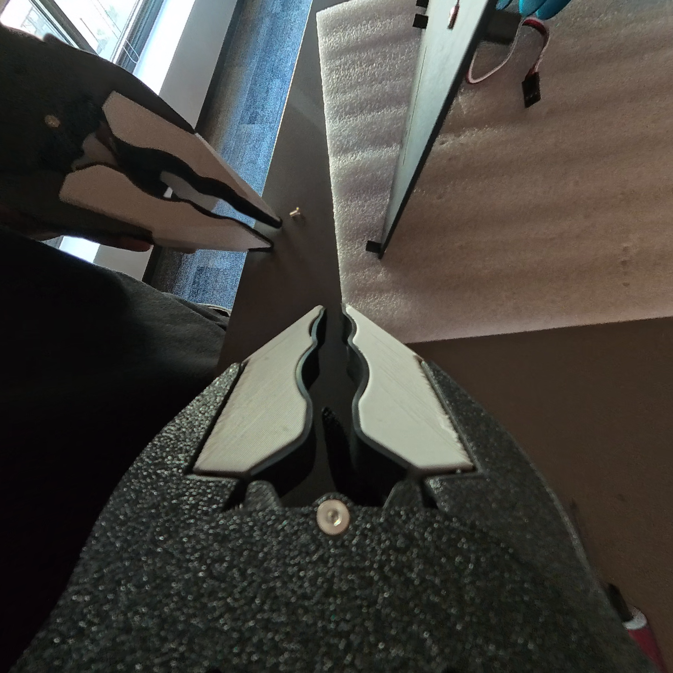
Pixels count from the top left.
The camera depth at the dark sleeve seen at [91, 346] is 16 cm.
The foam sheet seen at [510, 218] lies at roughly 16 cm from the camera.
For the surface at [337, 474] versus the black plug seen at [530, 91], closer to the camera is the surface at [337, 474].
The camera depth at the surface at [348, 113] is 20 cm.
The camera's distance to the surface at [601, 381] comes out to 13 cm.
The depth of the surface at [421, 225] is 17 cm.
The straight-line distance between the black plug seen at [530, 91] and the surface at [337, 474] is 25 cm.
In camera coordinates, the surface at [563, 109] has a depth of 17 cm.
